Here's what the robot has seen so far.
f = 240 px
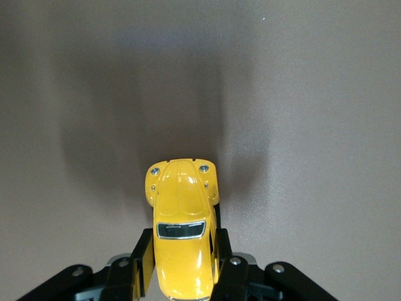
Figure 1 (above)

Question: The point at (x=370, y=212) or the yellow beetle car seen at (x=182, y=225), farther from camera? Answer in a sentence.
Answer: I'd go with the point at (x=370, y=212).

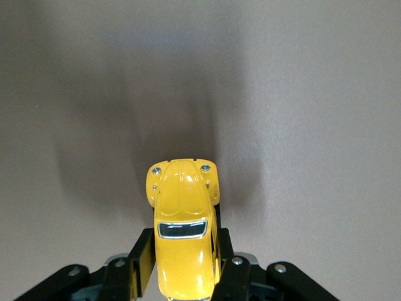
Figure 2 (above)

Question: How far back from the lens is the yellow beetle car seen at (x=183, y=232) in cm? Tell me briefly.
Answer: Maybe 13.2 cm.

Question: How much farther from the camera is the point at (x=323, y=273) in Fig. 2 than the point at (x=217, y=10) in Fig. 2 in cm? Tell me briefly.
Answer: by 2.7 cm

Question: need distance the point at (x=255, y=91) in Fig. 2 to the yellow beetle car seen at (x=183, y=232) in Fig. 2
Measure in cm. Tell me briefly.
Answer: roughly 9.4 cm

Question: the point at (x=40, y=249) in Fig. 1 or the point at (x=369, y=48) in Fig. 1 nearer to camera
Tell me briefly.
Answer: Closer: the point at (x=369, y=48) in Fig. 1

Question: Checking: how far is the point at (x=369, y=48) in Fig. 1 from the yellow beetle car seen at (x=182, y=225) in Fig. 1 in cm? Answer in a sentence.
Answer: I get 14.9 cm.

